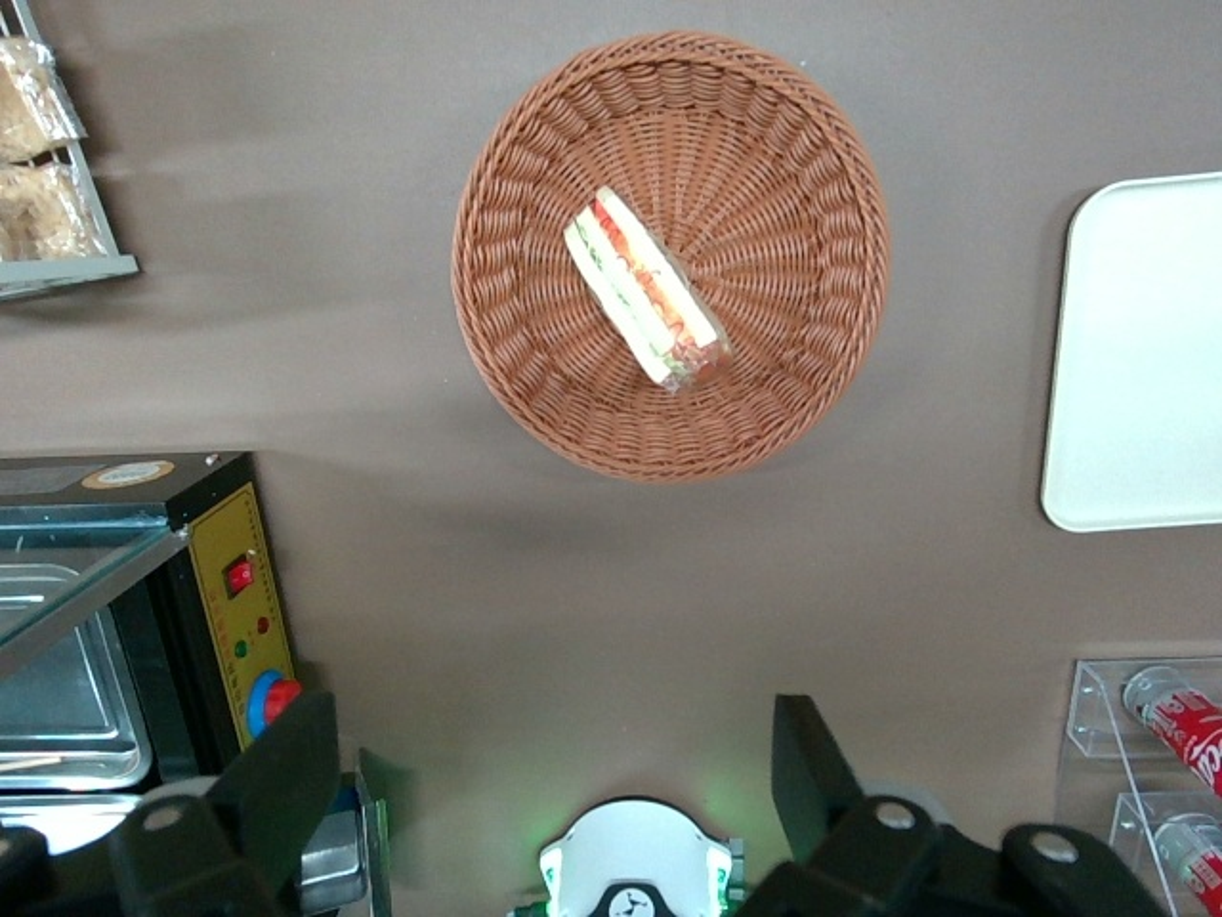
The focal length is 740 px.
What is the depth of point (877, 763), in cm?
68.7
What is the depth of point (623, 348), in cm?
55.7
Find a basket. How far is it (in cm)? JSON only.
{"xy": [715, 138], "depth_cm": 50.5}
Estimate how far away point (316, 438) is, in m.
0.606
